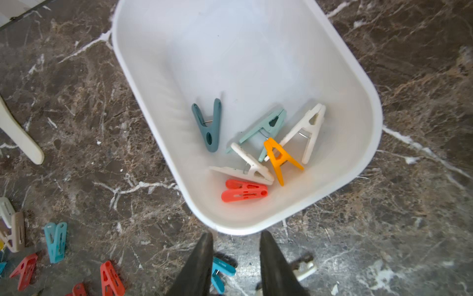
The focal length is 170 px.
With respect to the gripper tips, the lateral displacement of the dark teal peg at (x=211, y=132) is 3.0cm left.
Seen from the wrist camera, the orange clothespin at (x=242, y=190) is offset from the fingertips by 0.6cm right.
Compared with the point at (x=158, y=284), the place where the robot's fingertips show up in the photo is higher.
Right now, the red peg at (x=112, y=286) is 25.1cm from the gripper tips.
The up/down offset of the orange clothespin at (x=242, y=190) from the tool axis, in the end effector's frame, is 2.5cm down.
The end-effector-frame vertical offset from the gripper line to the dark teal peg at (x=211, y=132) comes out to 1.7cm up.
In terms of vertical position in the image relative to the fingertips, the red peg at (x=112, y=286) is further down.
